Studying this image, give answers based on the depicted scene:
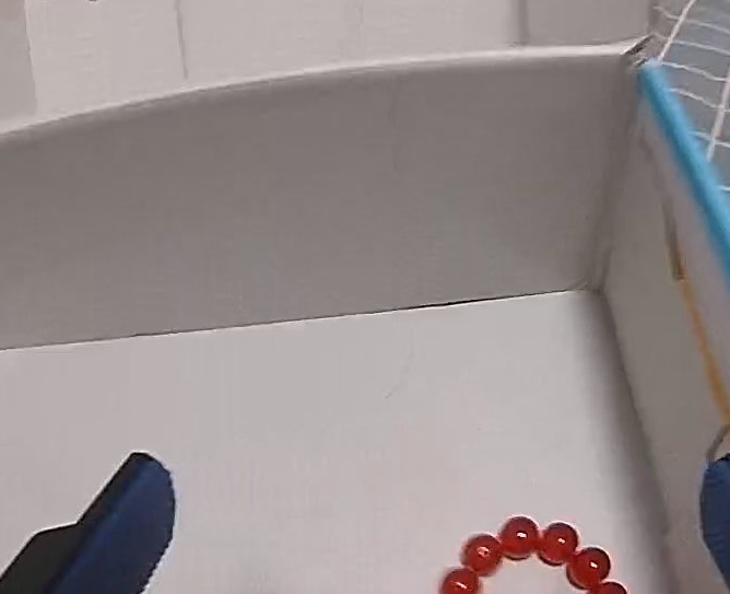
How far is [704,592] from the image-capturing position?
17.7cm

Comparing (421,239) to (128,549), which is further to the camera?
(421,239)

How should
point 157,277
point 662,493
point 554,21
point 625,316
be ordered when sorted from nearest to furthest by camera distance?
1. point 662,493
2. point 625,316
3. point 157,277
4. point 554,21

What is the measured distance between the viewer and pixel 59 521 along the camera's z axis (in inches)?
9.88

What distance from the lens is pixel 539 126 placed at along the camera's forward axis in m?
0.213

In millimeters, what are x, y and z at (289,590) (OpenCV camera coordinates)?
(-29, 104, 224)

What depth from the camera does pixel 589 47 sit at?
0.630ft

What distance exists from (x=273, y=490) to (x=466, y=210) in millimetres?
128

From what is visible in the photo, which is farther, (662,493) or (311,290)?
(311,290)

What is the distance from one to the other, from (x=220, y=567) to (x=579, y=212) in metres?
0.189

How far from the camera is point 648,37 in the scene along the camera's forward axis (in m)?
0.188

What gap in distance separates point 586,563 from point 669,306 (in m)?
0.090

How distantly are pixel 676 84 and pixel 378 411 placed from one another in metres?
0.283

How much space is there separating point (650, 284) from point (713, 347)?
5.3cm

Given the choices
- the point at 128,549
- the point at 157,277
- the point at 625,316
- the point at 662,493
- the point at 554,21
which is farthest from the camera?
the point at 554,21

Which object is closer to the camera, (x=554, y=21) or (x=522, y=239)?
(x=522, y=239)

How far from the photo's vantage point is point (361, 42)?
40.8 centimetres

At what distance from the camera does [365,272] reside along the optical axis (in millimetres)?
270

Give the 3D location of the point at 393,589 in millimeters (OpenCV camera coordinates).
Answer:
(8, 101, 218)

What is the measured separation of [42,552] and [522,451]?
192 millimetres

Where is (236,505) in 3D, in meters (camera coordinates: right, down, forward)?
(-0.050, 0.079, 0.247)

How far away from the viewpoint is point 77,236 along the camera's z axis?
250 mm

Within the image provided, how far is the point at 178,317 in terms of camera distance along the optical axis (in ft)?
0.955
